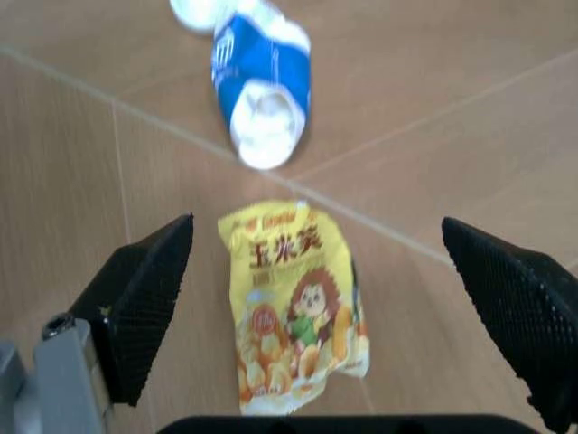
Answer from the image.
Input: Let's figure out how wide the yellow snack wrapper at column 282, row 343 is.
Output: ~9.9 centimeters
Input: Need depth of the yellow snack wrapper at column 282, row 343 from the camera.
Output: ~22.0 centimeters
